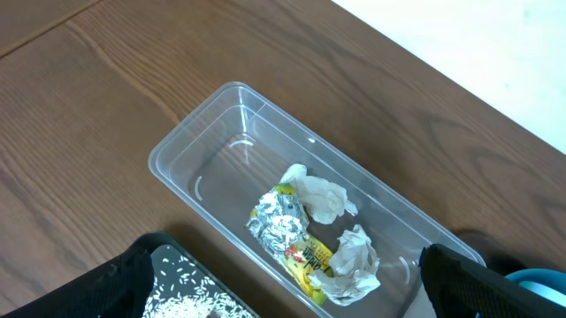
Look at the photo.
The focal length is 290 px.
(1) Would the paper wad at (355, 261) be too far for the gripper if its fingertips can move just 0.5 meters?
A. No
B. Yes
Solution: A
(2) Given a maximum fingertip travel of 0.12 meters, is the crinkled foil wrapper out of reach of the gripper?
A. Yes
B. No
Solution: A
